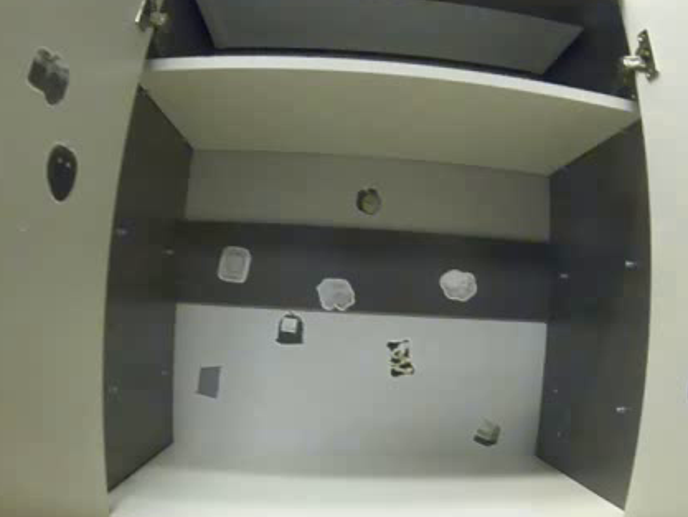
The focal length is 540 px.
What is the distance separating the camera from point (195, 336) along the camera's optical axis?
2.043ft

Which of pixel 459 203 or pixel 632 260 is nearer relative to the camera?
pixel 632 260

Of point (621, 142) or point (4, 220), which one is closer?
point (4, 220)

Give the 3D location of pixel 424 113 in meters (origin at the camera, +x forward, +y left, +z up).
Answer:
(0.510, -0.080, 0.168)

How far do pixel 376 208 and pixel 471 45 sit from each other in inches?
10.86

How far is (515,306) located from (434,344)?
0.115 m

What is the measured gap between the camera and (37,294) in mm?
278

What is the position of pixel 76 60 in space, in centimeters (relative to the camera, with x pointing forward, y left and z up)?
(29.7, 17.6, 15.4)

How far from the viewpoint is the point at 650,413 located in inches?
14.11

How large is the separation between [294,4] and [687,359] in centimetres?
57.1

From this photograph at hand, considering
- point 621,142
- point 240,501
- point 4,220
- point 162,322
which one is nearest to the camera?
point 4,220

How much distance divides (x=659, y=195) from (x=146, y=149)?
0.473 meters

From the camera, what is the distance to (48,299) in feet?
0.953

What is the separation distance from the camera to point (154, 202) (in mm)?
531

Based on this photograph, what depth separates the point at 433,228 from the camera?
64.6 cm

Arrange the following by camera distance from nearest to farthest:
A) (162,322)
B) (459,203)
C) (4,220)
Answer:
1. (4,220)
2. (162,322)
3. (459,203)

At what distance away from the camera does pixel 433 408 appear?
61.2 cm

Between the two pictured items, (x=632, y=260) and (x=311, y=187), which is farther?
(x=311, y=187)

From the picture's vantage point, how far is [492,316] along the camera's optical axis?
2.050 ft

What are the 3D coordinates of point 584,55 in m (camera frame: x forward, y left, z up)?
(0.531, -0.275, 0.278)

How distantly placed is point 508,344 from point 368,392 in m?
0.186

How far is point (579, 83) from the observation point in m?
0.550

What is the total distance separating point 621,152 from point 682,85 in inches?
4.93
